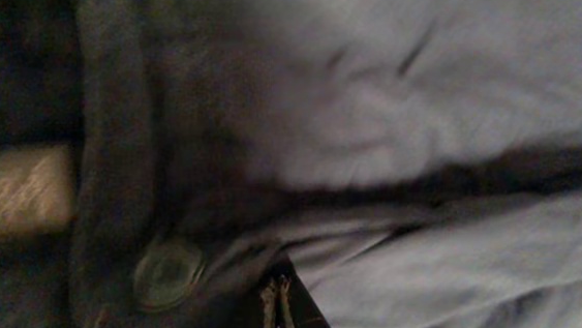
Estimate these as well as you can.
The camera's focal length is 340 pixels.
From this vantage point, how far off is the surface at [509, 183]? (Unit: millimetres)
156 millimetres
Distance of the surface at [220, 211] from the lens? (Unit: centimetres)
9.5 centimetres
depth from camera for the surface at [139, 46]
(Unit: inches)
3.3 inches
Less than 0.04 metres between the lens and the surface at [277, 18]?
No
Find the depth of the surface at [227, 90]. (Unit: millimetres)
94 millimetres
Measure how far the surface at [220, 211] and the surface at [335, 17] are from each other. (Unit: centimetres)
7.0 centimetres
